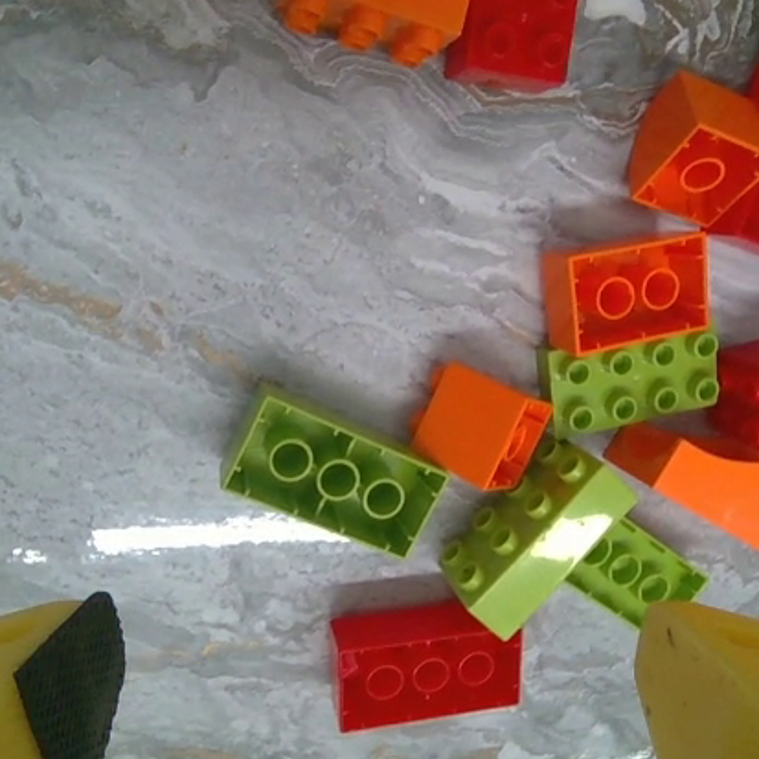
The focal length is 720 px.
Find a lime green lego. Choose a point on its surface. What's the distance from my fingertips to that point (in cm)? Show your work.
Where the fingertips would meet: pixel (373, 643), depth ≈ 9.3 cm
Lime green lego: pixel (532, 535), depth ≈ 22.8 cm
Ahead = object depth − fingertip depth = 22.8 − 9.3 = 13.5 cm
Right of the fingertips ≈ 5.2 cm
Down from the fingertips ≈ 1.7 cm
Straight-line distance = √(ahead² + right² + down²) = √(13.5² + 5.2² + 1.7²) = 14.6 cm
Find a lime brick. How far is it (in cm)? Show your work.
Location: (631, 385)
Edges: (627, 347), (636, 422)
Size in pixels = √((636 − 627)² + (422 − 347)²) = 76 px
True size ≈ 2.7 cm
Depth = focal length × true size ÷ size in pixels = 720 × 2.7 ÷ 76 = 25.6 cm
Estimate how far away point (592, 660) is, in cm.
28.1
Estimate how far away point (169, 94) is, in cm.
20.6
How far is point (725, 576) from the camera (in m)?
0.286
